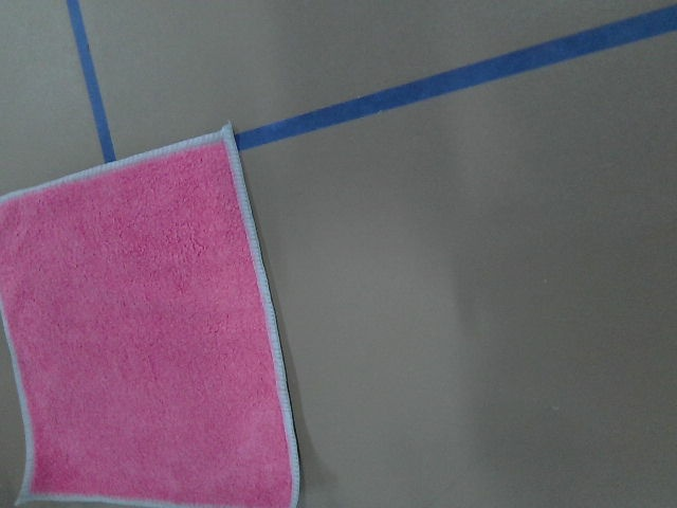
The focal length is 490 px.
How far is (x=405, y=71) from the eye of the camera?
0.791 ft

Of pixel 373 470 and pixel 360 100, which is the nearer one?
pixel 360 100

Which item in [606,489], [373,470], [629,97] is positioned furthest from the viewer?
[373,470]

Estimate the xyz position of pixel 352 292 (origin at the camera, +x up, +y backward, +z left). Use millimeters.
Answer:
(-22, -269, -8)

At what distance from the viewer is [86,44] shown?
1.031 feet

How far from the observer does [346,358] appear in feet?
0.905

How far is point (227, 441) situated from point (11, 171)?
0.251 meters

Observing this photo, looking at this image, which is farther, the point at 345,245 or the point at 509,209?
the point at 345,245

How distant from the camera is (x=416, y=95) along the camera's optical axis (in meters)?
0.241

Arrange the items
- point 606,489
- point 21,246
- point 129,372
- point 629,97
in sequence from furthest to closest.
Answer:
point 21,246, point 129,372, point 606,489, point 629,97

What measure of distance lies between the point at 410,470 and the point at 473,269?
119 millimetres

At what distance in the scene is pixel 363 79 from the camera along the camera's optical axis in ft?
0.819

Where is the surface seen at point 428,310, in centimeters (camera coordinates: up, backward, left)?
(-3.0, -25.4, -4.7)

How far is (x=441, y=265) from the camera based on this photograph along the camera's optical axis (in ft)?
0.813

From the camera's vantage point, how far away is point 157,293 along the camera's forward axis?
0.317 metres

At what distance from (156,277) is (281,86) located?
0.146 meters

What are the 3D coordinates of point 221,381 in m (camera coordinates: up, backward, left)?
(-0.082, -0.308, 0.074)

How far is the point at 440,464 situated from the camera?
26.3 centimetres

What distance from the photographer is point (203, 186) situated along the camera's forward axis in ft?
0.959

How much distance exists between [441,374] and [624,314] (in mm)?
91

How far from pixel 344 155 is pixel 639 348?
6.62 inches

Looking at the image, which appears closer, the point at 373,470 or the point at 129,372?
the point at 373,470

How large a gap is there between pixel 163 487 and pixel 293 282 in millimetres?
184
